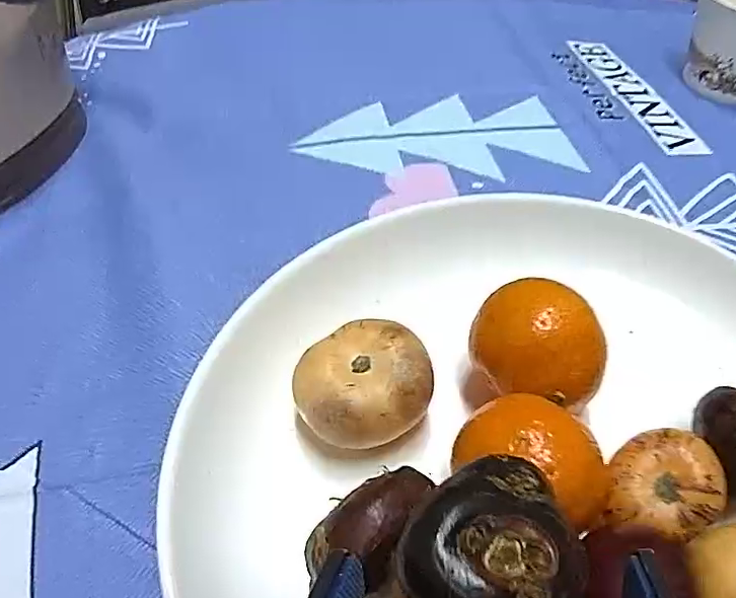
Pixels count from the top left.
(1) Distance of the white plate located at (249, 366) relative to the dark purple fruit located at (493, 569) (inches)?
Solution: 4.5
(2) Can you see whether pixel (687, 401) or the dark purple fruit located at (493, 569) is farther from the camera?
Solution: pixel (687, 401)
(3) what depth is the paper cup located at (731, 42) at
Use inches.
Solution: 14.6
(4) Can you measure pixel (204, 227) to pixel (687, 401) (inches)?
Solution: 9.3
(5) Is the white plate located at (249, 366) more distant from the camera than 4 inches? (Y/N)
Solution: Y
(6) How far does pixel (591, 43) lie from the point of view of this shot (inches)?
Solution: 18.4
